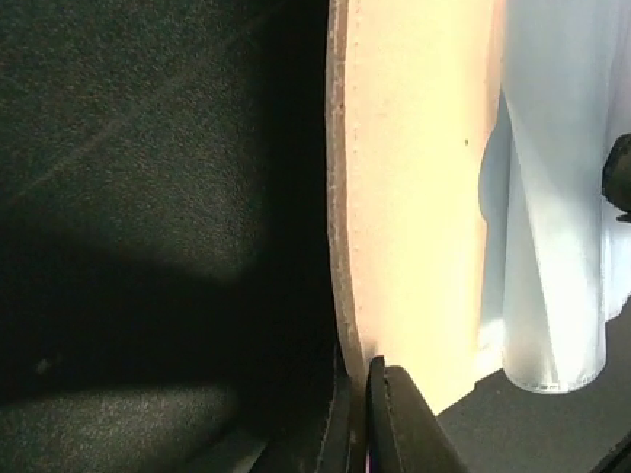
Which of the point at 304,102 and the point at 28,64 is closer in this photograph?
the point at 28,64

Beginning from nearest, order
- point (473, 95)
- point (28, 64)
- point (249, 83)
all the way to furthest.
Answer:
point (28, 64) < point (249, 83) < point (473, 95)

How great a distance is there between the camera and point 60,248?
0.072 metres

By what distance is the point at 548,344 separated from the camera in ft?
0.430

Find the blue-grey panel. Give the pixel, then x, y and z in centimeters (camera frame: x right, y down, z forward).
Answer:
[559,136], at (5.4, -2.2, 12.3)

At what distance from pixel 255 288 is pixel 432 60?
2.04 inches

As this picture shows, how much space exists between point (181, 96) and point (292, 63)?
0.068 feet

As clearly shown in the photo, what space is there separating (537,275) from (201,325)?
0.079 m

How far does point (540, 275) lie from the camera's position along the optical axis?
0.421 ft

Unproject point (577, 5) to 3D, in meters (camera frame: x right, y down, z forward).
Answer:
(0.057, -0.050, 0.116)

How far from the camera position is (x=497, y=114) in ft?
0.407

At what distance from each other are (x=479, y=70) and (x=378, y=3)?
0.036 metres

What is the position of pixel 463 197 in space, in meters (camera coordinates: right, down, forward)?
(0.031, -0.008, 0.119)

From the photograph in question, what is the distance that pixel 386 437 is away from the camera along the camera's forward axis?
70 mm

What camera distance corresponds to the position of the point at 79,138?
7.1cm

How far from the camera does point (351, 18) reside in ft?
0.278

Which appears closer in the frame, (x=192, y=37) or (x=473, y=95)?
(x=192, y=37)

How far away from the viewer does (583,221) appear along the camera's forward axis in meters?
0.128
